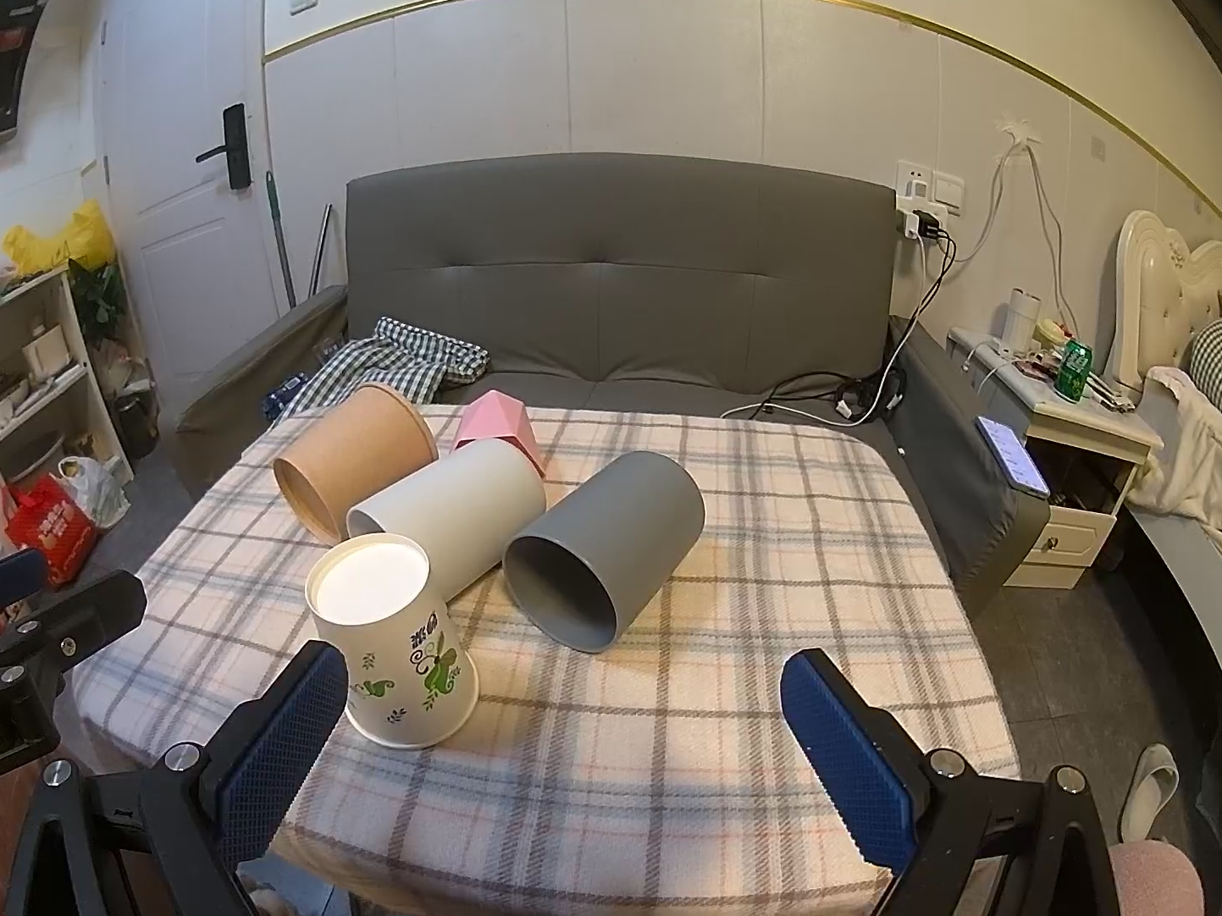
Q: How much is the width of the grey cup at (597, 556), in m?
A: 0.064 metres
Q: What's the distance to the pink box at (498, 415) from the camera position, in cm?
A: 35.0 centimetres
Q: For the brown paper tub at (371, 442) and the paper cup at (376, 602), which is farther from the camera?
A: The brown paper tub
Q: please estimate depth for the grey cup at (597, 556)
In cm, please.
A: 22.7 centimetres
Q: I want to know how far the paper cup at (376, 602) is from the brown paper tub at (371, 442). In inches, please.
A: 6.2 inches
